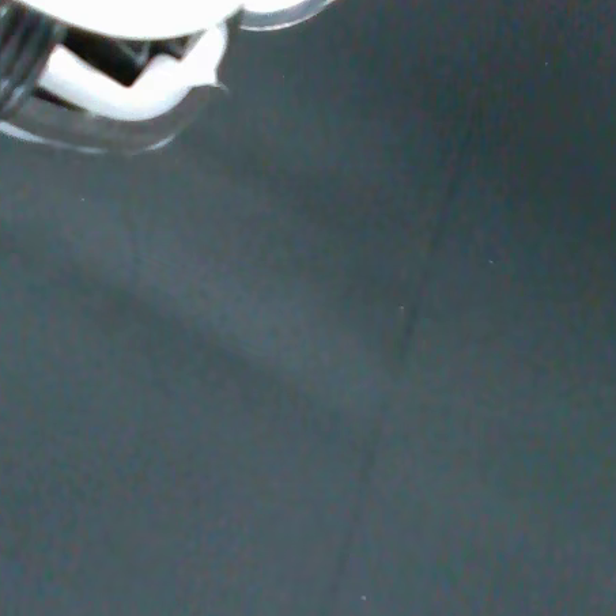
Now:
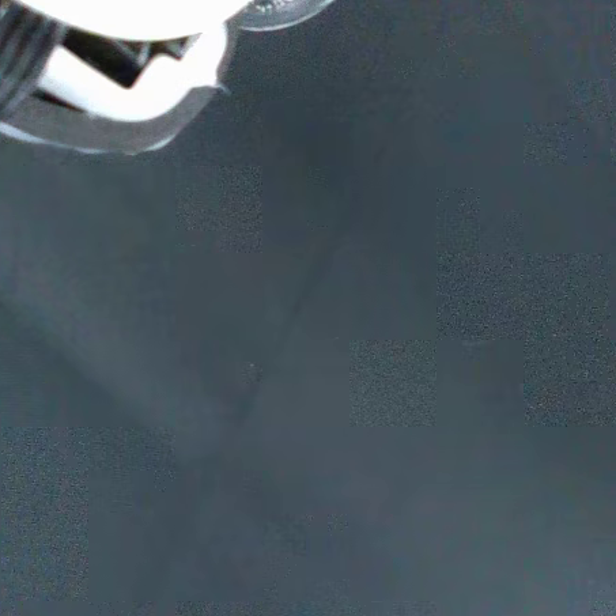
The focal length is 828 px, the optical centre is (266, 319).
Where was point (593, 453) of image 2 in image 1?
out of view
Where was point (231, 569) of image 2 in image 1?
[431, 520]
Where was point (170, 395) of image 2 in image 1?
[322, 351]
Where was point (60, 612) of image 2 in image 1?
[258, 587]
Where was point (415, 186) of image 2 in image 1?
[544, 83]
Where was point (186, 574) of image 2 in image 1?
[383, 532]
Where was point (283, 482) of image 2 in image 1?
[467, 421]
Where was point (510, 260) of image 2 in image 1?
out of view
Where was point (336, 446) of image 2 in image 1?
[519, 374]
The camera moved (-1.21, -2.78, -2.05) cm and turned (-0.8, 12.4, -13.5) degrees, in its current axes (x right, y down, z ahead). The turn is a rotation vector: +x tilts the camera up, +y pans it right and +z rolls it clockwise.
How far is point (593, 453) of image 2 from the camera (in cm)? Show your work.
Same point in image 1: out of view, so can't triangulate
Depth by eye ≈ 56.6 cm
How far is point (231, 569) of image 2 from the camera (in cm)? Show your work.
Same point in image 1: (431, 520)
Lens distortion: small
Corrected for the turn = (431, 520) rotated by (0.8, -12.4, 13.5) degrees = (202, 517)
Parallax in y = 517 - 569 = -52 px
Pixels from centre = 517 - 319 = 198 px
Depth = (focal length · move down - pixels from centre · move ahead) / parallax = (828 · (-2.78) - 198 · (-2.05)) / (-52) = (-2301.84 - (-405.9)) / (-52) = -1895.94 / (-52) = 36.5 cm
